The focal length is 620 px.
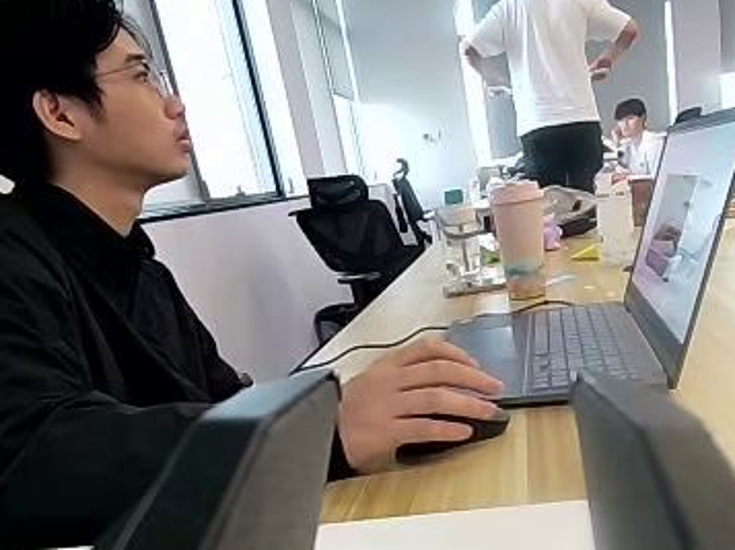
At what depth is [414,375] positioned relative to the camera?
0.482m

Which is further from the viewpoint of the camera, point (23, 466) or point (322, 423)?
point (23, 466)

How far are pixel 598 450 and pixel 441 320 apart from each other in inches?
30.55

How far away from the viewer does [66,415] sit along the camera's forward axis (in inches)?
18.09

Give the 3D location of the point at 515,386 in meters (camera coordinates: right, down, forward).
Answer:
(0.133, 0.100, 0.541)

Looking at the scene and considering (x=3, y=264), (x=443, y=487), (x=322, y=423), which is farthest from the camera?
(x=3, y=264)

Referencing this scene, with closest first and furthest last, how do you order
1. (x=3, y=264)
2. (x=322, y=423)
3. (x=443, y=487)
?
(x=322, y=423), (x=443, y=487), (x=3, y=264)

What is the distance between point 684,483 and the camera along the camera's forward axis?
60 millimetres

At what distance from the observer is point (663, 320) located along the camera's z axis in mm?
539

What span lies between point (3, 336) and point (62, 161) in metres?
0.328

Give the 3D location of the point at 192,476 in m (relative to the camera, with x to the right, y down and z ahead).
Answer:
(-0.018, 0.021, 0.066)

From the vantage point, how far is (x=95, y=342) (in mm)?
694

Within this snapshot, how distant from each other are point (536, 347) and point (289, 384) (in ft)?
1.933

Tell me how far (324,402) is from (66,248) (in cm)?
72.9

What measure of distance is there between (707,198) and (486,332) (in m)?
0.313

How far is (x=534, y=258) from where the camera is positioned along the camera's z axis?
891 mm

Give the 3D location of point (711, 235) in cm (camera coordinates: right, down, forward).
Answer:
(26.8, -3.1, 46.5)

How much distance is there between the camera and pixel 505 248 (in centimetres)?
90.2

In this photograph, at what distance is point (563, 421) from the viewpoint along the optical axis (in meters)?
0.473

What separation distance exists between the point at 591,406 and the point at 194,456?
0.052 metres

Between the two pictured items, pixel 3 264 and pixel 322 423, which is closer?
pixel 322 423

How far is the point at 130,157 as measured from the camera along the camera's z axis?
807 mm
